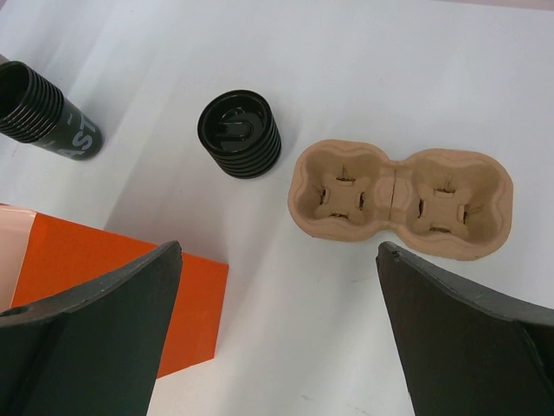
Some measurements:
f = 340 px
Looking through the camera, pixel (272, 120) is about 38.6 cm away.
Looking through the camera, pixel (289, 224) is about 42.1 cm away.
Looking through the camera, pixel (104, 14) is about 61.8 cm away.
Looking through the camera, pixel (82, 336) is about 7.7 cm away.
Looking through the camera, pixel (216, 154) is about 38.7 cm away.
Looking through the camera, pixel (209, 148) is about 38.6 cm away.
